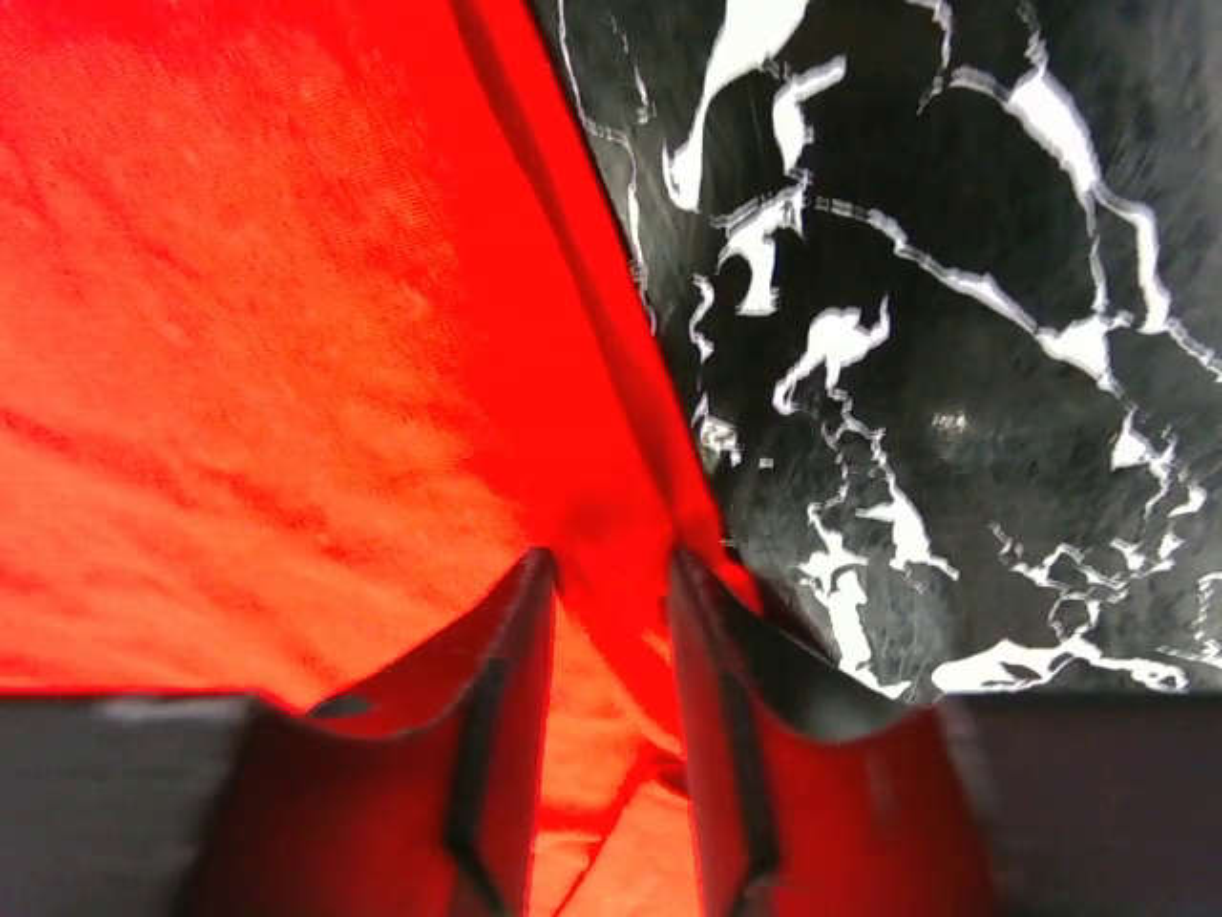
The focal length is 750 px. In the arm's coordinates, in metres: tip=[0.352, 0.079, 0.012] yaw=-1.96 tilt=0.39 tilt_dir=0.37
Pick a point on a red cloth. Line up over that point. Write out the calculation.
Red cloth: at (329, 358)
Going straight down, the gripper lands at: (613, 556)
Error right in the picture: about -0.054 m
Error up in the picture: about 0.039 m
Picture right, in the arm's axes = (cos(yaw), sin(yaw)) = (cos(-1.96), sin(-1.96)) = (-0.379, -0.925)
Picture up, in the arm's axes = (-sin(yaw), cos(yaw)) = (0.925, -0.379)
Move = error right * picture right + error up * picture up = -0.054 * (-0.379, -0.925) + 0.039 * (0.925, -0.379) = (0.057, 0.035) m
New position = tip + move = (0.352, 0.079) + (0.057, 0.035) = (0.409, 0.114) m
Length of the move = sqrt(0.057^2 + 0.035^2) = 0.067 m
Lined up before the move (within 0.02 m)? 0.067 >= 0.02, so no
